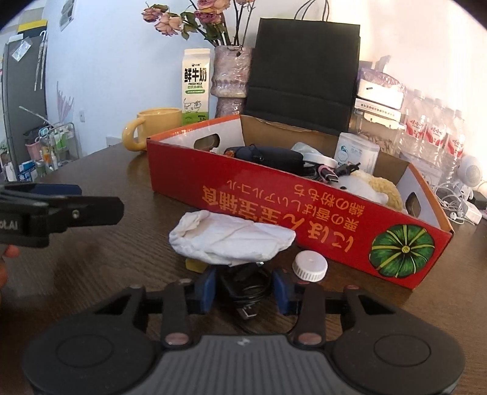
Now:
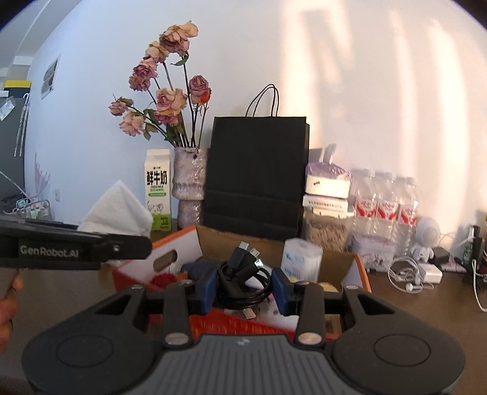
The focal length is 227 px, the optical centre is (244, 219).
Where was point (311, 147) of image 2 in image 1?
[361, 59]
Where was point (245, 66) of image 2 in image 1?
out of view
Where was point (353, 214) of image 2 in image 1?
[404, 128]
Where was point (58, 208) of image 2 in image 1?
[83, 128]
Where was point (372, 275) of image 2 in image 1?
hidden
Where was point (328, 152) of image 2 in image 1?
[381, 63]
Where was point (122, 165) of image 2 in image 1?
[154, 73]
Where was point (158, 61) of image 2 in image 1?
out of view
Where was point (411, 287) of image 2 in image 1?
[455, 216]
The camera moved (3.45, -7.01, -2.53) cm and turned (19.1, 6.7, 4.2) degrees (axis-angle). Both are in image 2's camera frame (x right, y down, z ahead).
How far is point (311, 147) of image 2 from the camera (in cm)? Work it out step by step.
Same point in image 1: (361, 59)
Lens distortion: too large to triangulate
Estimated depth ~ 59.1 cm
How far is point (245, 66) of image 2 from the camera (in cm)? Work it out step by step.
Same point in image 1: out of view, so can't triangulate
Estimated depth ~ 59.7 cm
